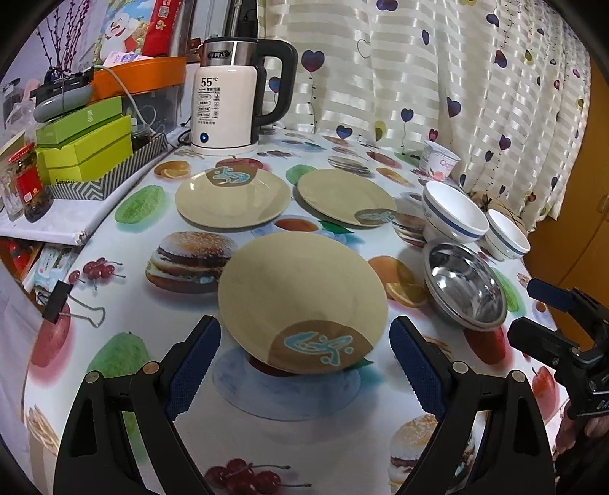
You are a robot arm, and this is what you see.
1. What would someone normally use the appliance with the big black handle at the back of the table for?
Boiling water
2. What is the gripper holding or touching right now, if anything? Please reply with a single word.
Nothing
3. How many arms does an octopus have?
An octopus has eight arms.
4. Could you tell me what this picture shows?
A robot gripper reaches over a table with a food-patterned cloth, where plates, bowls, a cup and an electric kettle are set out in front of a curtain with hearts on it.
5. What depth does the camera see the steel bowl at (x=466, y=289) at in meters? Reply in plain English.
The distance between the lens and the steel bowl at (x=466, y=289) is 0.242 m.
